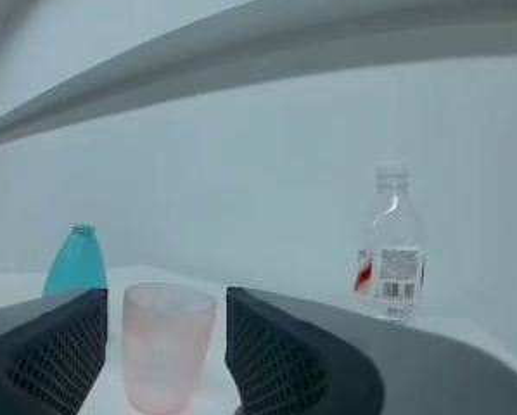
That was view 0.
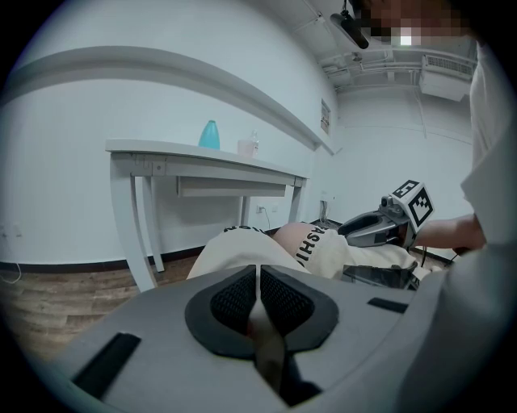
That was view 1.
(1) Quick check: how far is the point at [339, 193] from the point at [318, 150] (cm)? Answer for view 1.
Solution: roughly 95.7 centimeters
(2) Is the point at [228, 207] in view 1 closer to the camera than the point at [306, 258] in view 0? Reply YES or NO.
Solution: NO
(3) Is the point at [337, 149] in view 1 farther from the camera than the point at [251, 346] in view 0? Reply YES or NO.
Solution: YES
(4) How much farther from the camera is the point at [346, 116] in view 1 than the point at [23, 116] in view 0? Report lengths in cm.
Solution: 54.1 centimeters
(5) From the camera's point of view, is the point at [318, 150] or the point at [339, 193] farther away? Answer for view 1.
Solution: the point at [339, 193]
